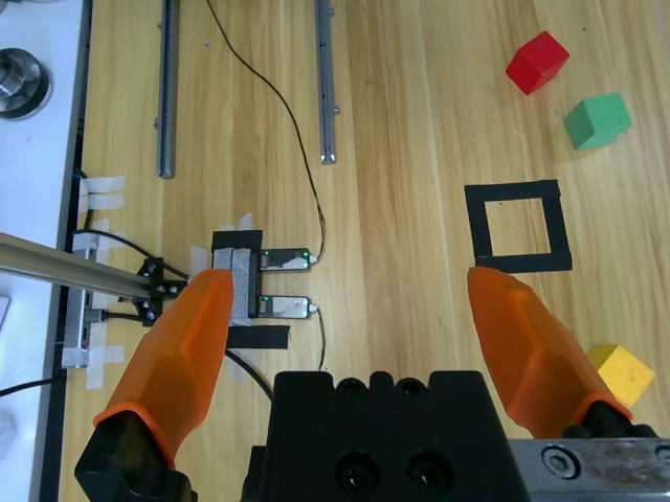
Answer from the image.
the point at (195,303)/the point at (347,319) closer to camera: The point at (195,303).
the point at (634,480)/the point at (230,366) closer to camera: The point at (634,480).
the point at (163,223) distance from viewpoint: 46 centimetres.
point-to-point distance the point at (564,151)–the point at (195,303): 47 centimetres.
estimated depth of the point at (564,151): 46 centimetres.
the point at (486,209) depth estimate: 45 centimetres.
3D dist the point at (230,366) to the point at (163,223): 18 centimetres.
